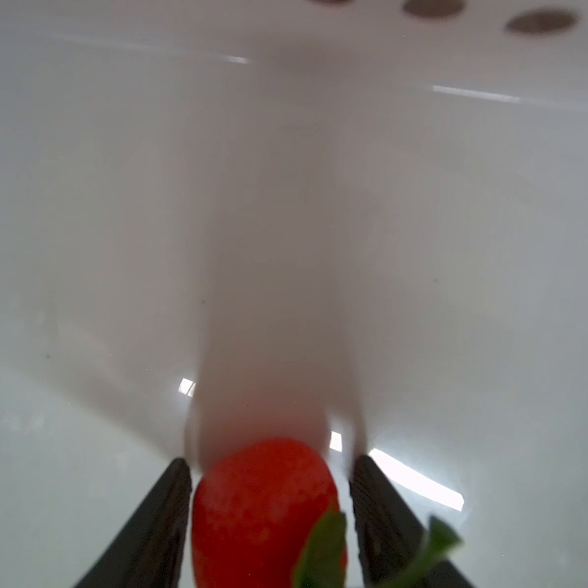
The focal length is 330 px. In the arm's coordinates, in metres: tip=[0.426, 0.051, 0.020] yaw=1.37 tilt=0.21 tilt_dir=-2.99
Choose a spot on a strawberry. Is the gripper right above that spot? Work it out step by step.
Strawberry: pixel (260, 508)
Where the gripper would land: (273, 475)
Error right in the picture: about -0.003 m
Error up in the picture: about 0.009 m (as if seen from straight overhead; perspective puts the point's pixel below the landing spot)
Picture right, in the arm's axes = (cos(yaw), sin(yaw)) = (cos(1.37), sin(1.37)) = (0.199, 0.980)
Picture up, in the arm's axes = (-sin(yaw), cos(yaw)) = (-0.980, 0.199)
Move = error right * picture right + error up * picture up = -0.003 * (0.199, 0.980) + 0.009 * (-0.980, 0.199) = (-0.009, -0.001) m
Goal = tip + move = (0.426, 0.051) + (-0.009, -0.001) = (0.417, 0.050) m
Distance to move = sqrt((-0.009)^2 + (-0.001)^2) = 0.009 m
Lined up (within 0.02 m)? 0.009 < 0.02, so yes
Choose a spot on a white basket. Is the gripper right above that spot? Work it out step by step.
White basket: pixel (15, 255)
Where the gripper would land: (273, 475)
Error right in the picture: about -0.065 m
Error up in the picture: about 0.060 m
Picture right, in the arm's axes = (cos(yaw), sin(yaw)) = (cos(1.37), sin(1.37)) = (0.199, 0.980)
Picture up, in the arm's axes = (-sin(yaw), cos(yaw)) = (-0.980, 0.199)
Move = error right * picture right + error up * picture up = -0.065 * (0.199, 0.980) + 0.060 * (-0.980, 0.199) = (-0.072, -0.052) m
Goal = tip + move = (0.426, 0.051) + (-0.072, -0.052) = (0.354, -0.001) m
Distance to move = sqrt((-0.072)^2 + (-0.052)^2) = 0.089 m
Lined up (within 0.02 m)? 0.089 >= 0.02, so no
